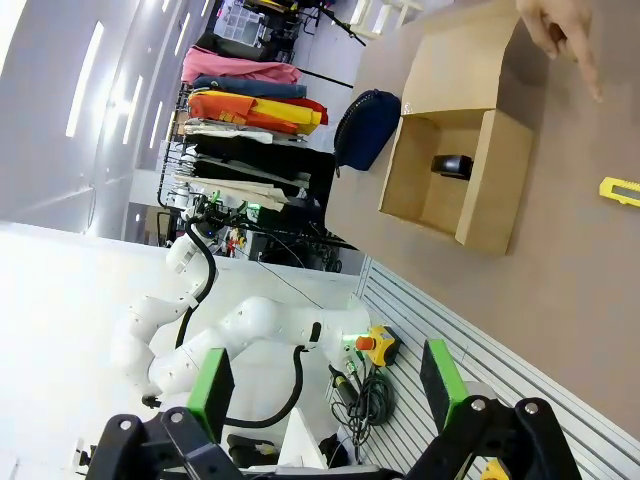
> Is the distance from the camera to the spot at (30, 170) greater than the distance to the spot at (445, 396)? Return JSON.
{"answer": true}
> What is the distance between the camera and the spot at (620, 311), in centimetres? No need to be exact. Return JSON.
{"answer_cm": 28}
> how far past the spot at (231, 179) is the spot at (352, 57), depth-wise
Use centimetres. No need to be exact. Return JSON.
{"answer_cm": 149}
